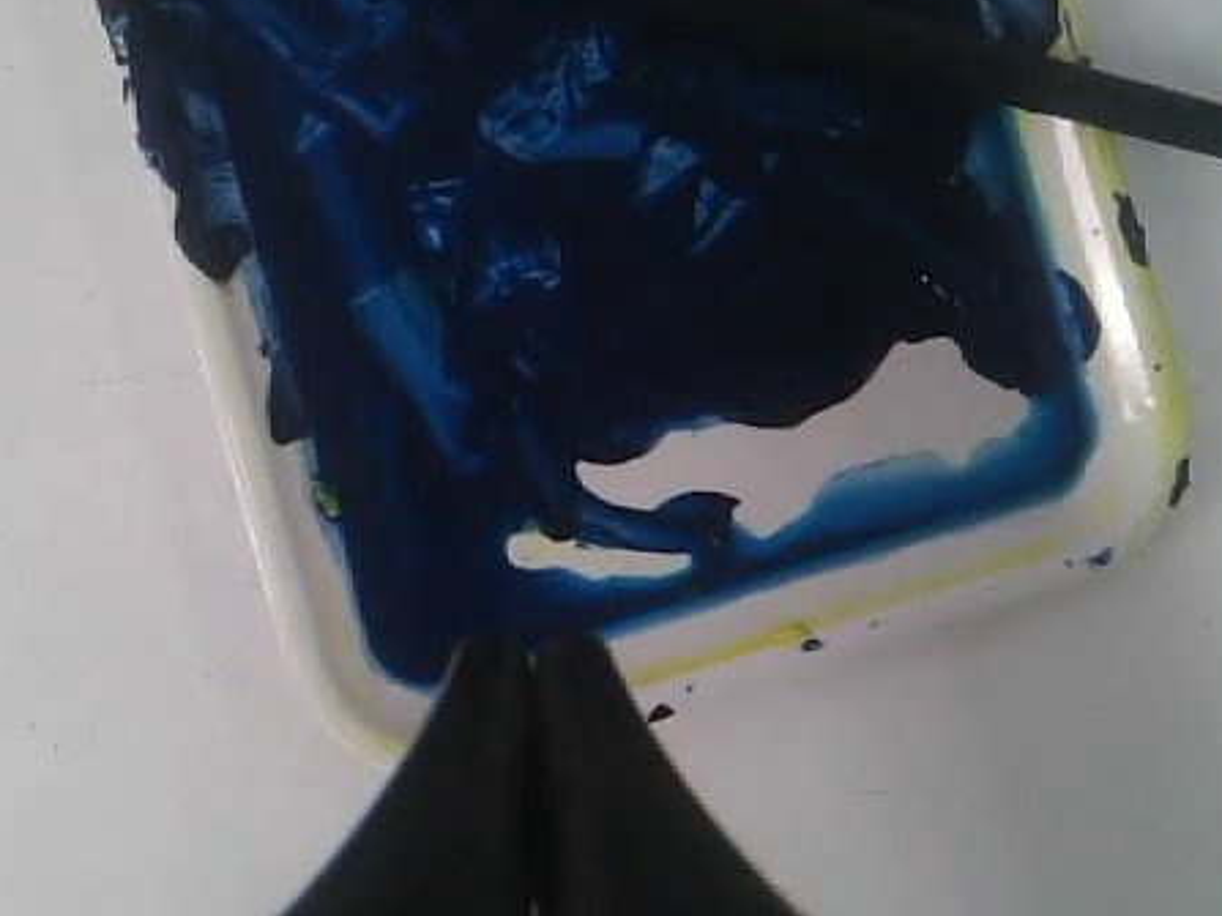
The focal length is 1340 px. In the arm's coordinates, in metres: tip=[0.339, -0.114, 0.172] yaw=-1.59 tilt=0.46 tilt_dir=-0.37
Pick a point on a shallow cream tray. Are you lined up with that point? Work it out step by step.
Shallow cream tray: pixel (277, 578)
Going straight down, the gripper lands at: (395, 589)
Offset right in the picture: about -0.023 m
Offset up in the picture: about 0.003 m
Picture right, in the arm's axes = (cos(yaw), sin(yaw)) = (cos(-1.59), sin(-1.59)) = (-0.019, -1.000)
Picture up, in the arm's axes = (-sin(yaw), cos(yaw)) = (1.000, -0.019)
Move = offset right * picture right + offset up * picture up = -0.023 * (-0.019, -1.000) + 0.003 * (1.000, -0.019) = (0.003, 0.023) m
Goal = tip + move = (0.339, -0.114) + (0.003, 0.023) = (0.342, -0.091) m
Length of the move = sqrt(0.003^2 + 0.023^2) = 0.023 m
Lined up (within 0.02 m)? 0.023 >= 0.02, so no
